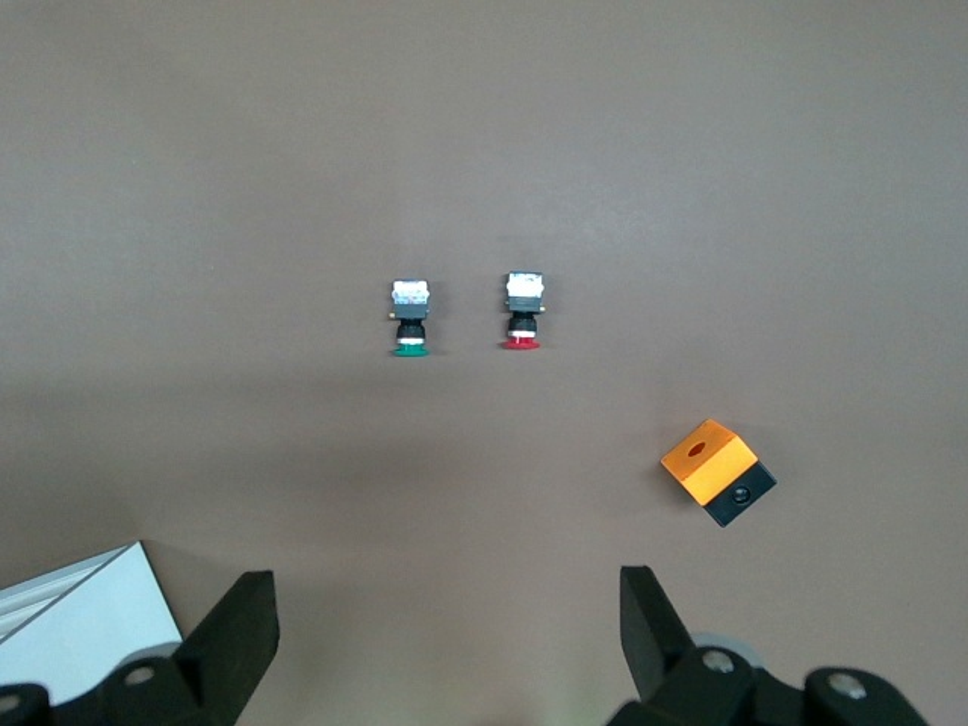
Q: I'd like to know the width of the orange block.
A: In reality, the orange block is 7.1 cm wide.
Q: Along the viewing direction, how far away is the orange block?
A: Looking through the camera, the orange block is about 56.5 cm away.
